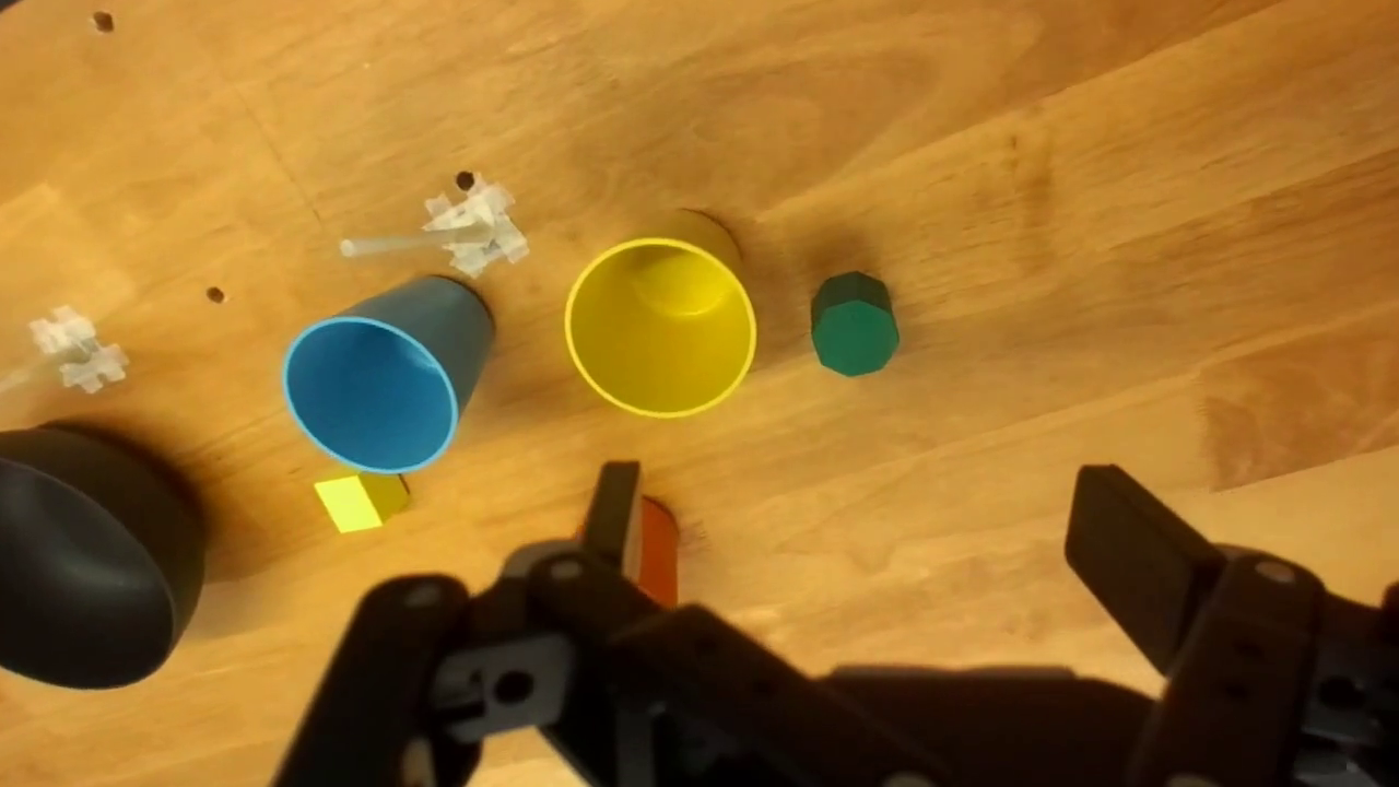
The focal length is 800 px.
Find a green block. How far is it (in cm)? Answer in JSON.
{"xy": [855, 338], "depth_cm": 36.2}
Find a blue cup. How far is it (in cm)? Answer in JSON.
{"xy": [390, 374], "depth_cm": 41.5}
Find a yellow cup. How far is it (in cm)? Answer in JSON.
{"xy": [662, 329], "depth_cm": 39.0}
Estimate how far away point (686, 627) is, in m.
0.095
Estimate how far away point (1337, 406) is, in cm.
39.5
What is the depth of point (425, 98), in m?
0.370
